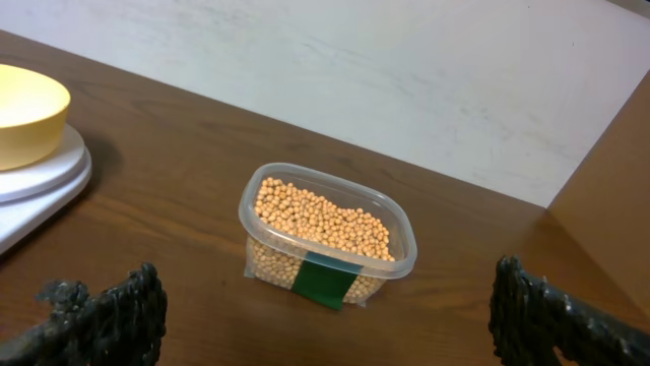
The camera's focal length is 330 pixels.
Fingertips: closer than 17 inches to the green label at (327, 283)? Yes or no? Yes.
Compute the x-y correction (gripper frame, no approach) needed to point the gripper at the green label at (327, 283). 0.2 inches to the right, 4.8 inches down.
